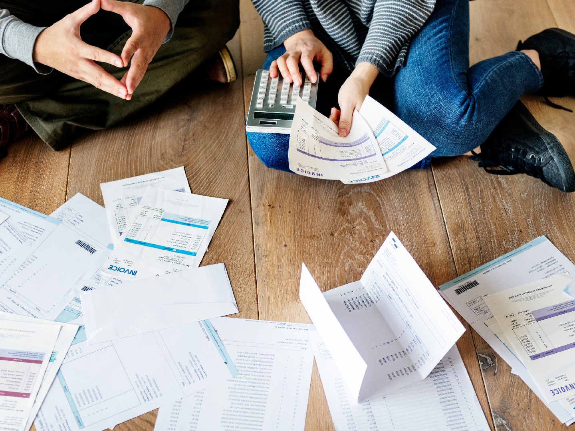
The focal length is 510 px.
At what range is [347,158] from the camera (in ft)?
3.34

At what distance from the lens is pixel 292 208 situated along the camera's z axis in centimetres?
109

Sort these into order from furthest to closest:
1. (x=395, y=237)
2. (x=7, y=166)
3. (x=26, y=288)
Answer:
(x=7, y=166) → (x=26, y=288) → (x=395, y=237)

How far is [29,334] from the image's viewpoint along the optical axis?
92cm

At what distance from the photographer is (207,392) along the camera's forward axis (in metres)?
0.86

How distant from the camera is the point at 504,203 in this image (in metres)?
1.08

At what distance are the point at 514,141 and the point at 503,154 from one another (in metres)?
0.03

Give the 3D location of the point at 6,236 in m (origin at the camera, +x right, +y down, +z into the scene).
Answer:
(-0.59, 0.04, 1.05)

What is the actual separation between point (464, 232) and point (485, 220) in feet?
0.19

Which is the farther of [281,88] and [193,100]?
[193,100]

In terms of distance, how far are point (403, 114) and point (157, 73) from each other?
1.89ft

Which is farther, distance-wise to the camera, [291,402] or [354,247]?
[354,247]

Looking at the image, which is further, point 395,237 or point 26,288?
point 26,288

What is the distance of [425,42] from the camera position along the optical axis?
107 cm

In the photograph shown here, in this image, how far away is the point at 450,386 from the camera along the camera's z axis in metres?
0.86

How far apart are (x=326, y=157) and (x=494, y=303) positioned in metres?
0.41

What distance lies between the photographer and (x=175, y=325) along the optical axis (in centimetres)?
92

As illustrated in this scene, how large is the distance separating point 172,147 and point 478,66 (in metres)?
0.70

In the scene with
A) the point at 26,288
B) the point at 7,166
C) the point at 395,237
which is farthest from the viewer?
the point at 7,166

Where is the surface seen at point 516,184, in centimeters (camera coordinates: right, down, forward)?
(49, -7, 111)

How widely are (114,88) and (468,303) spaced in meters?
0.78

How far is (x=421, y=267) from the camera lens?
1.00m

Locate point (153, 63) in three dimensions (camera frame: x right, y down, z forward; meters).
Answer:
(-0.31, -0.35, 1.18)
